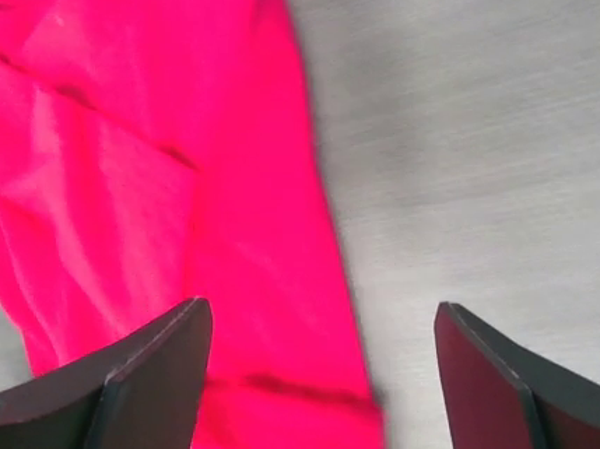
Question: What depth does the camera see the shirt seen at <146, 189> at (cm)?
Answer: Somewhere near 28.9 cm.

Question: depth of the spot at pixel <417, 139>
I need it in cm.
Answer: Its depth is about 25.1 cm.

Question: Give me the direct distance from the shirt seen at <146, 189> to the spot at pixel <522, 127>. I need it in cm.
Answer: Best guess: 18.6 cm.

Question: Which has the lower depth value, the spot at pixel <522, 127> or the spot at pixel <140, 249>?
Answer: The closer one is the spot at pixel <522, 127>.

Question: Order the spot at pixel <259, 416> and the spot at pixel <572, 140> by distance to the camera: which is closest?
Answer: The spot at pixel <572, 140> is closest.

